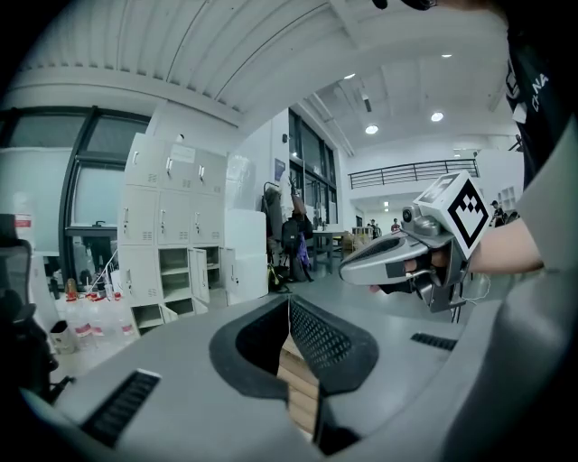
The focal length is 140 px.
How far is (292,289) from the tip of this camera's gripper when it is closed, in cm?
187.7

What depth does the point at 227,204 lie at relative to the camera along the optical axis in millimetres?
1436

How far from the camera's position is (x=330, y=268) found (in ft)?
8.48

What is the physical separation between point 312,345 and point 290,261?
2.17 meters

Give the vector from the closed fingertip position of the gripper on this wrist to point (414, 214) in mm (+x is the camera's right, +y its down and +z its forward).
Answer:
(160, -73, 34)

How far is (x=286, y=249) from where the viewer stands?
6.767 feet

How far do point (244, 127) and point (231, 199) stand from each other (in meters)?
1.48

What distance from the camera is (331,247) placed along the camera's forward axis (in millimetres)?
2555

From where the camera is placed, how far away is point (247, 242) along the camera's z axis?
4.898ft

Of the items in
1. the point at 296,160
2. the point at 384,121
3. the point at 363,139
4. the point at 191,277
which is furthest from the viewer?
the point at 363,139

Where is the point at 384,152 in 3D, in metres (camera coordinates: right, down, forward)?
(4.748, -3.837, 5.471)

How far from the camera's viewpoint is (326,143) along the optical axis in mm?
5543

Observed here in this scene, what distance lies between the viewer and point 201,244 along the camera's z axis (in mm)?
1156

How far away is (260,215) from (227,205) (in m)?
0.41

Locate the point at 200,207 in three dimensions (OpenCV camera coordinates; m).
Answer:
(-0.832, -0.206, 1.147)

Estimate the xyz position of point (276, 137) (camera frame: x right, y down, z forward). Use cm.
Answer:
(-26.0, -199.5, 265.4)

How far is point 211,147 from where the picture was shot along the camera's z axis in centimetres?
162.4

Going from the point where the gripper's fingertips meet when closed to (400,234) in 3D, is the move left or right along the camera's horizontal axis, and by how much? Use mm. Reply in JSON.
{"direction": "right", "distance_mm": 153}

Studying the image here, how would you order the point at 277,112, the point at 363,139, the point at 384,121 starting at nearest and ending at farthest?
the point at 277,112 < the point at 384,121 < the point at 363,139

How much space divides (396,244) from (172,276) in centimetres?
187.7

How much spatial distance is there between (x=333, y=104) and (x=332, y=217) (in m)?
4.38

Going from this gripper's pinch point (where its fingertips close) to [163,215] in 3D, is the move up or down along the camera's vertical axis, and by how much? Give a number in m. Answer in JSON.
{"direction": "up", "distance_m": 0.168}

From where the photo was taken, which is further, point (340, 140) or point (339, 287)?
point (340, 140)

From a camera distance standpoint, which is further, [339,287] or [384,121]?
[384,121]

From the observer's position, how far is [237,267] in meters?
1.37

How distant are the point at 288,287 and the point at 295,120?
16.204 feet

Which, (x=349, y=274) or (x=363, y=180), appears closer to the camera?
(x=349, y=274)
